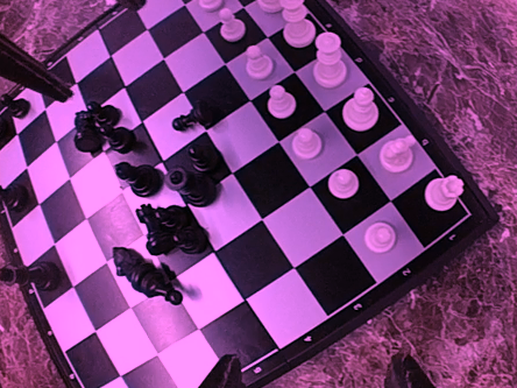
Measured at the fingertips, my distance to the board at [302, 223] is 12.4 centimetres.
